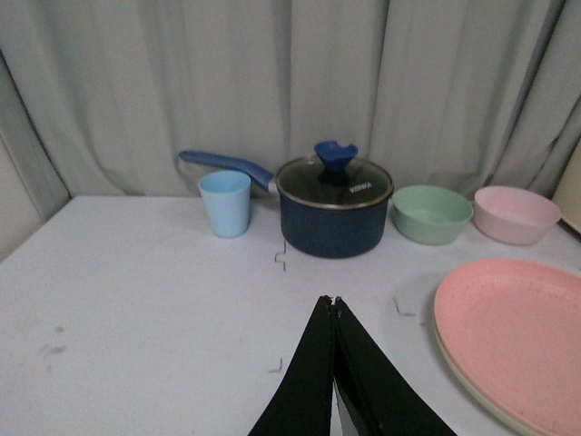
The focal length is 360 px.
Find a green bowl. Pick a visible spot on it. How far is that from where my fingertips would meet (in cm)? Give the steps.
Where the fingertips would meet: at (321, 299), depth ≈ 10.2 cm
Green bowl: at (432, 213), depth ≈ 60.2 cm
Forward = object depth − fingertip depth = 60.2 − 10.2 = 50.0 cm
Right of the fingertips ≈ 22.8 cm
Down from the fingertips ≈ -3.7 cm
Distance = √(forward² + right² + down²) = √(50.0² + 22.8² + (-3.7)²) = 55.1 cm
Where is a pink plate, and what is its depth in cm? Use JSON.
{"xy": [507, 313], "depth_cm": 41.2}
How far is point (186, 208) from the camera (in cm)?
63.2
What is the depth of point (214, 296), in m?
0.455
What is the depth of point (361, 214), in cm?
47.3
